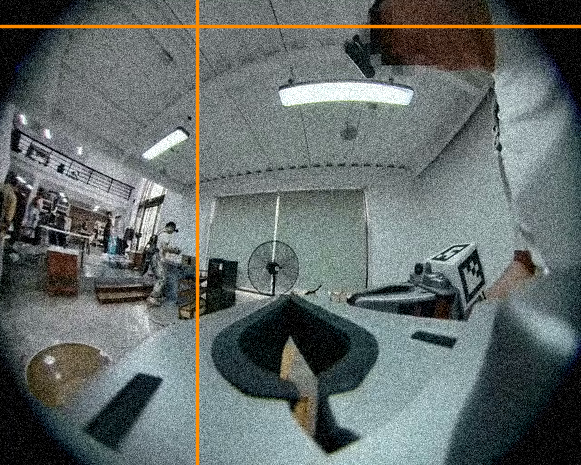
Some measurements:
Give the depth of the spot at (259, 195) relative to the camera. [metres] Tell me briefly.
Its depth is about 3.02m.

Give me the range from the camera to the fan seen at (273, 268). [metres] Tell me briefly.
The camera is 1.88m from the fan seen at (273, 268).

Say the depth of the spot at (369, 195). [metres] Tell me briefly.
Its depth is about 2.27m.

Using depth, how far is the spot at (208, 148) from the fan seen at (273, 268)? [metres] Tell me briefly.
Estimated: 2.31m.

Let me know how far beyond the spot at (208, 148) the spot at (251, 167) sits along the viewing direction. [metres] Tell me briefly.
Just about 0.62m.

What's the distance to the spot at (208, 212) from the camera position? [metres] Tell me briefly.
Approximately 3.10m.

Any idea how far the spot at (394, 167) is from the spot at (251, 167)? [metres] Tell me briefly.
That's roughly 2.84m.

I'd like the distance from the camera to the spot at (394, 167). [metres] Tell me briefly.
About 2.14m.

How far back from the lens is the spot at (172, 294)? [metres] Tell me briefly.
It's 2.17m away.

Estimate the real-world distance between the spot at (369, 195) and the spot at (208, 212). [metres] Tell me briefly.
Close to 3.58m.

